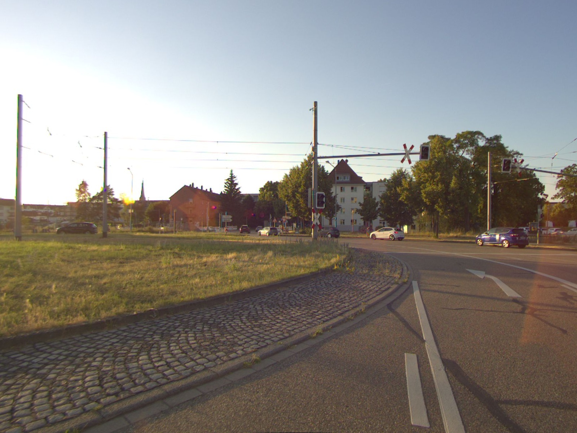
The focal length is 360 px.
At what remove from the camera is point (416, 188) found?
141ft

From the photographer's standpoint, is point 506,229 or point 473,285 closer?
point 473,285

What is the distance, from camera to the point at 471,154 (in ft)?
139

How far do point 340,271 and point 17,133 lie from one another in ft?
73.7

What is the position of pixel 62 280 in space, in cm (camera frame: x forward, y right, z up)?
(691, -433, -117)

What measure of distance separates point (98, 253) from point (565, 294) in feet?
41.3

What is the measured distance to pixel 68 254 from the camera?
1094 cm

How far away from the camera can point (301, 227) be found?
66.5 metres

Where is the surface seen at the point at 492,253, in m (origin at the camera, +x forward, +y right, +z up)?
(16.90, 9.88, -1.73)

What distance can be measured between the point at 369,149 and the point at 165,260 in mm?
16324

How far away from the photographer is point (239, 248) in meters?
14.6

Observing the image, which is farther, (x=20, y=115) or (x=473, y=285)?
(x=20, y=115)

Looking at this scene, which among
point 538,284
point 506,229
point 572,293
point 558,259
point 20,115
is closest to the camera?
point 572,293

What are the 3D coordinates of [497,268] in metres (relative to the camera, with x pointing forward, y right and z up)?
(11.24, 6.72, -1.60)

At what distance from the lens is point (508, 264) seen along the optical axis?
484 inches

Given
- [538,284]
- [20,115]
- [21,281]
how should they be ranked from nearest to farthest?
[21,281] → [538,284] → [20,115]

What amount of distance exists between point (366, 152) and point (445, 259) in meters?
11.1

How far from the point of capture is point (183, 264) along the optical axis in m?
9.40

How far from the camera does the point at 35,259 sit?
32.0 ft

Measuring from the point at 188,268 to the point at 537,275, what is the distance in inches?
377

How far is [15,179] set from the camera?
70.9ft

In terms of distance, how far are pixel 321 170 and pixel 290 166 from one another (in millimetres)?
13243

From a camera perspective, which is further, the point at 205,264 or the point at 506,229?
the point at 506,229
